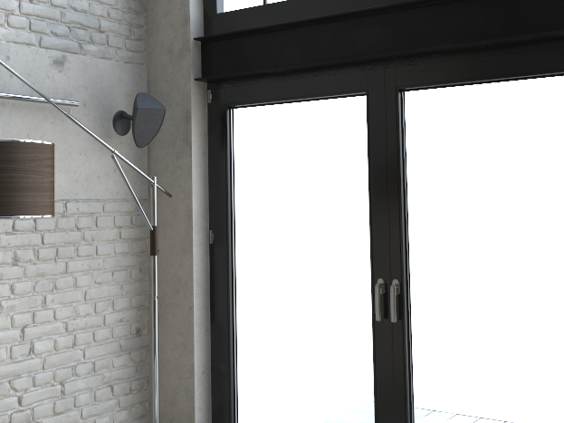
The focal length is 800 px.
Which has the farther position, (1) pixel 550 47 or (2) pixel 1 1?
(2) pixel 1 1

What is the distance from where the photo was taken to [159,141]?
4.63m

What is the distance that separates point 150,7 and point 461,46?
1.93 m

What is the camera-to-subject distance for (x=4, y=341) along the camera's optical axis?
3.87 meters

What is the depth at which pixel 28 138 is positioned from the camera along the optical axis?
13.0ft

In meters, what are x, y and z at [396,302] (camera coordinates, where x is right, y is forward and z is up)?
(0.55, 3.96, -0.44)

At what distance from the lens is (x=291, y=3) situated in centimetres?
424

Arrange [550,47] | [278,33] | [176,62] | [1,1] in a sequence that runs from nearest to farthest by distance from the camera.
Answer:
[550,47], [1,1], [278,33], [176,62]

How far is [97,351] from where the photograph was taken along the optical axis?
4367 millimetres

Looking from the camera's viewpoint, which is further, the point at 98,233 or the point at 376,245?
the point at 98,233

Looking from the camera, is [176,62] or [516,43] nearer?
[516,43]

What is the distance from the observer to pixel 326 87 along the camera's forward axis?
13.6ft

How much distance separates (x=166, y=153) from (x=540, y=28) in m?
2.17

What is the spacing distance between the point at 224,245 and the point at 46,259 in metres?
1.00

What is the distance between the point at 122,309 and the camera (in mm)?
4532

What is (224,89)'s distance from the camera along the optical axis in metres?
4.52

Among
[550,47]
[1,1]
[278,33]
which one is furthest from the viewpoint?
[278,33]

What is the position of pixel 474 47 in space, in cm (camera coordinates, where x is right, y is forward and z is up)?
(89, 369, 76)

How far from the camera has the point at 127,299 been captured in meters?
4.55

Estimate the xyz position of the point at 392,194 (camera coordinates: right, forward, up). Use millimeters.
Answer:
(539, 3956, 87)

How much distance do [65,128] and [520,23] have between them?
2.32 metres

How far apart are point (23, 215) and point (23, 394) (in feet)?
5.11

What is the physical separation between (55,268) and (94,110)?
885mm
